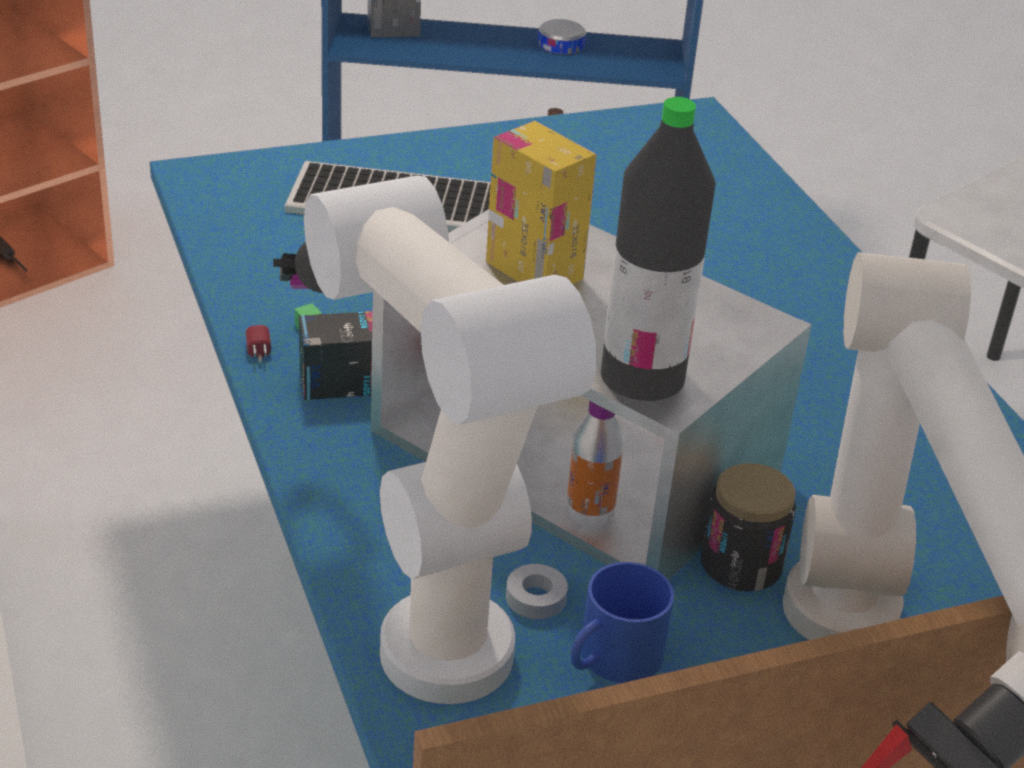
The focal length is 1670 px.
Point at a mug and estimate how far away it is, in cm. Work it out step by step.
Location: (622, 638)
Endpoints: (585, 611), (667, 633)
Size in the image = sqrt((667 - 585)**2 + (633 - 611)**2) = 85 px
Actual size ~ 8.4 cm
Distance from the camera = focal length * actual size / size in the image = 1670 * 8.4 / 85 = 165.0 cm
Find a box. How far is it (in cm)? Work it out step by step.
Location: (539, 204)
Endpoints: (490, 199), (590, 205)
Size in the image = sqrt((590 - 490)**2 + (205 - 199)**2) = 100 px
Actual size ~ 11.1 cm
Distance from the camera = focal length * actual size / size in the image = 1670 * 11.1 / 100 = 185.4 cm
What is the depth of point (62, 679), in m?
2.468
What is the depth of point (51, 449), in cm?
289.0
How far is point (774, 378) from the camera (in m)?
1.796
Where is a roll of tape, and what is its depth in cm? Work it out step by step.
Location: (536, 602)
Endpoints: (506, 591), (566, 591)
Size in the image = 566 - 506 = 60 px
Actual size ~ 6.3 cm
Distance from the camera = focal length * actual size / size in the image = 1670 * 6.3 / 60 = 175.3 cm
